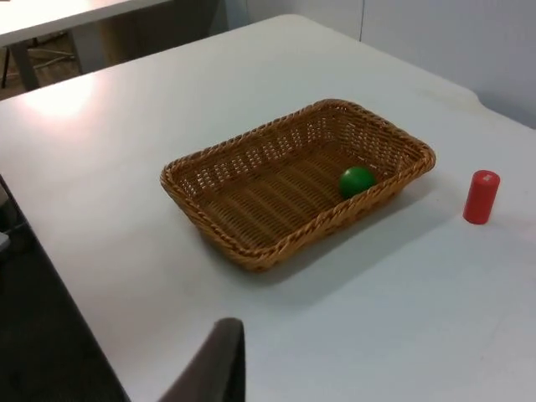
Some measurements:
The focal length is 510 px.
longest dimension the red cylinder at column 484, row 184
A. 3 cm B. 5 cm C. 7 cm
C. 7 cm
